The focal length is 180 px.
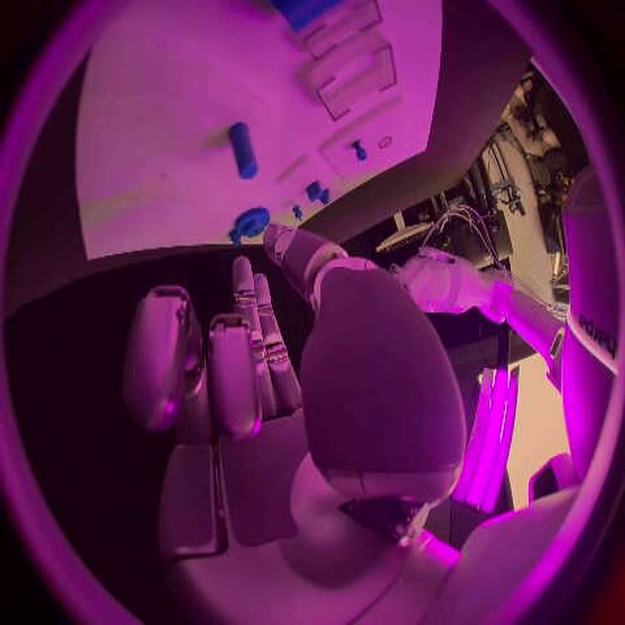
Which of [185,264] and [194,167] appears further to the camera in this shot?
[185,264]

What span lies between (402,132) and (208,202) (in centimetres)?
26.9

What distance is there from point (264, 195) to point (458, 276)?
1.389ft

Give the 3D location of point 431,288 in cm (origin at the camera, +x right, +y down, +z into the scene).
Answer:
(26.6, -4.0, 31.8)

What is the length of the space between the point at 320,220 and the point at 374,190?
0.469ft

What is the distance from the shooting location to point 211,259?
1.055 ft

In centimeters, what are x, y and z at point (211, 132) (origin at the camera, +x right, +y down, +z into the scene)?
(-7.7, -11.5, 9.8)

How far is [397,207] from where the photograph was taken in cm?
52.3

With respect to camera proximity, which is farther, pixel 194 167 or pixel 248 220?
pixel 248 220

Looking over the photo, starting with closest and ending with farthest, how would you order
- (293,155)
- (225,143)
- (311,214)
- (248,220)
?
(225,143) < (293,155) < (248,220) < (311,214)

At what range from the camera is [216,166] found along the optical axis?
5.21 inches

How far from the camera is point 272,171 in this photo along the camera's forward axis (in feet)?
0.597

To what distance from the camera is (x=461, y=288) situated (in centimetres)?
30.9

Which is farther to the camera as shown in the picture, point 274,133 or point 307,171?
point 307,171

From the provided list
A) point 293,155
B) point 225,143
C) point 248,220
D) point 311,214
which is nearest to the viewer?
point 225,143

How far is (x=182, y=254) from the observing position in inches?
10.19

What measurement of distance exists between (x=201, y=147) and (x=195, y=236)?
0.149m

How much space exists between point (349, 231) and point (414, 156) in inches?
14.25

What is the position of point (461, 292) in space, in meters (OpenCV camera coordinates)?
(0.358, -0.036, 0.311)

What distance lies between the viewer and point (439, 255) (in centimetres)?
32.5

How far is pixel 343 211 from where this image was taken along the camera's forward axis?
0.411m

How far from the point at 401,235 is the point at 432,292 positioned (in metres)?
1.287

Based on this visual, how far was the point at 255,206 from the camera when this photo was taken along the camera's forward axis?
0.776 ft
